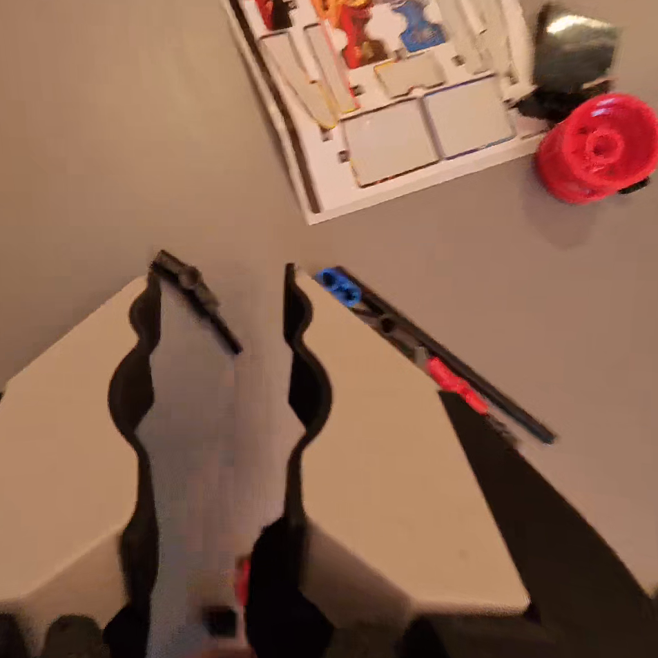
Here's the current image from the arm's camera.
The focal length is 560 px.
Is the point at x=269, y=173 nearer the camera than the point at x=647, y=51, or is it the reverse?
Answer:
the point at x=269, y=173
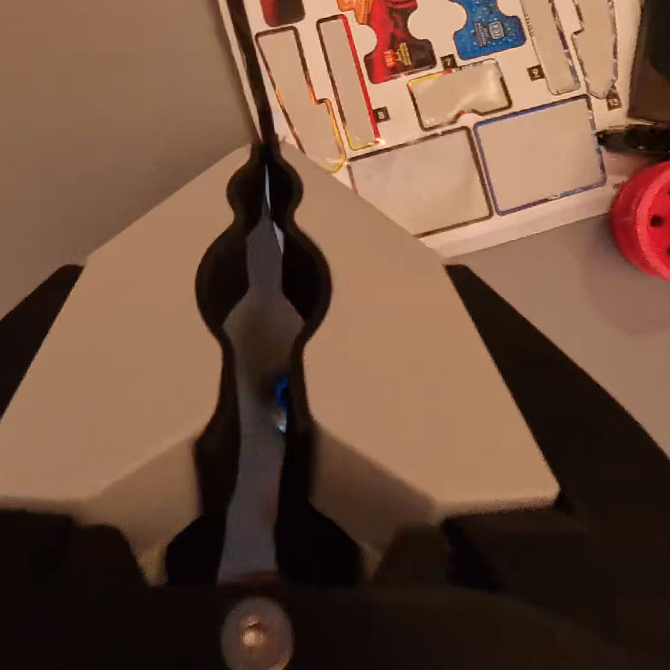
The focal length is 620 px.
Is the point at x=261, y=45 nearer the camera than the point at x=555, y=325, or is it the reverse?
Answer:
the point at x=261, y=45
